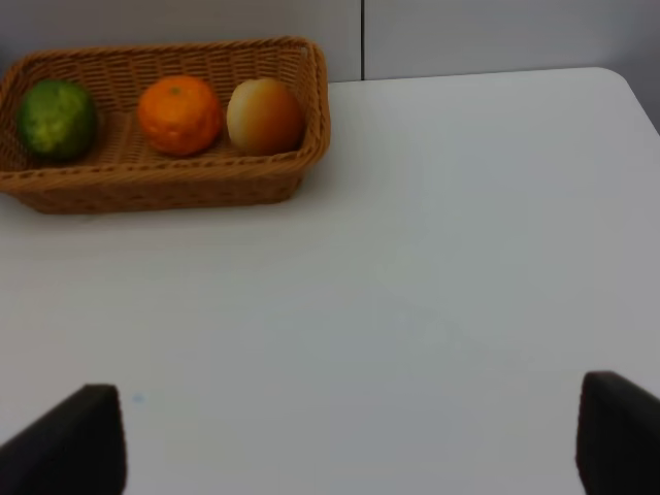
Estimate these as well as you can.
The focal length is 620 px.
which of the spot at pixel (300, 101) and the spot at pixel (314, 323) does the camera see from farther away
Answer: The spot at pixel (300, 101), it's more distant.
Say the depth of the fruit @ (265, 117).
Answer: 52 cm or so.
How much distance separates the camera from the light basket @ (154, 186)?
Answer: The camera is 50 cm from the light basket @ (154, 186).
How far is the spot at pixel (52, 143) from where the picture was taken?
Answer: About 54 cm.
Checking: how far is the spot at pixel (173, 347) from my camera right now?
Answer: Somewhere near 45 cm.
Say which is more distant from the camera: the spot at pixel (320, 256) or the spot at pixel (411, 426).
Answer: The spot at pixel (320, 256) lies farther out.
